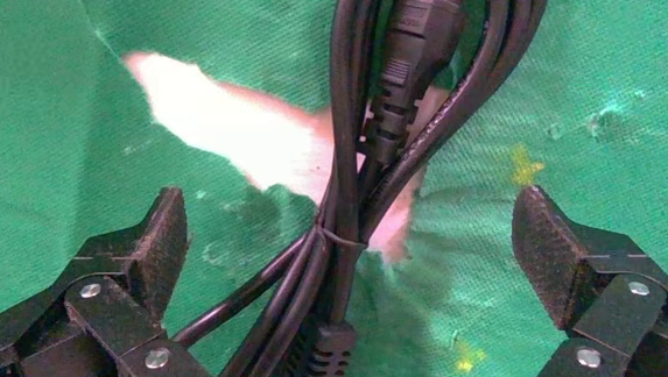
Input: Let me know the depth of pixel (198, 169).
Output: 17.2 centimeters.
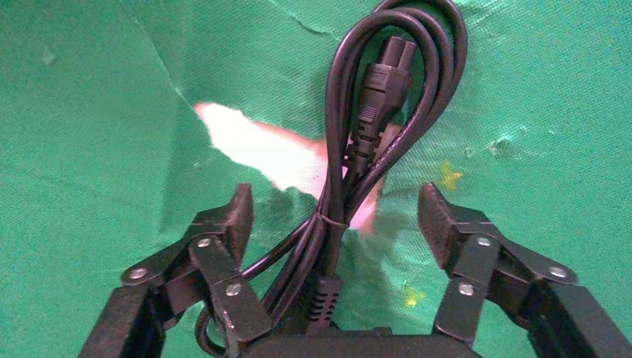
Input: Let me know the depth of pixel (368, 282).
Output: 18.1 centimeters.
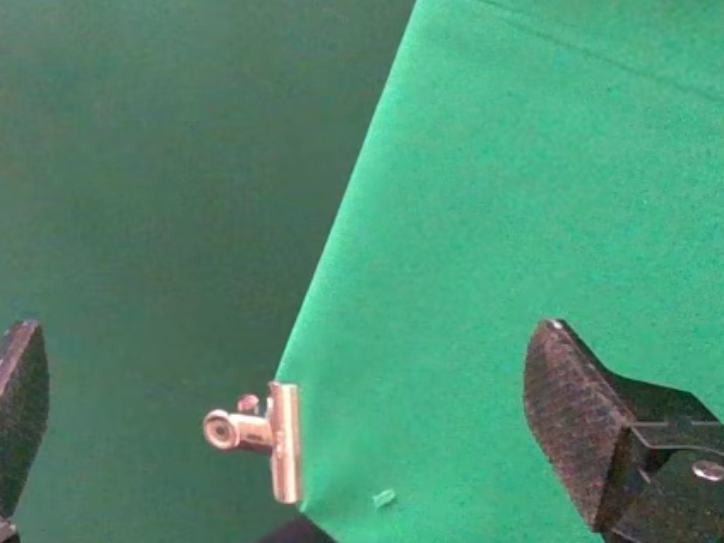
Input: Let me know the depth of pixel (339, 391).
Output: 40.2 centimeters.
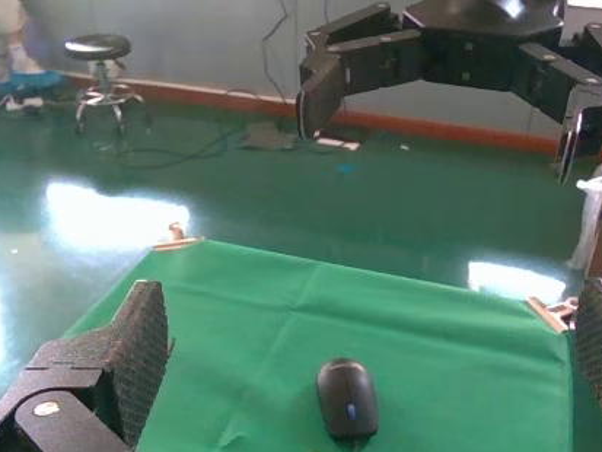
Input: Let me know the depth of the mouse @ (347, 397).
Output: 66.4 centimeters.
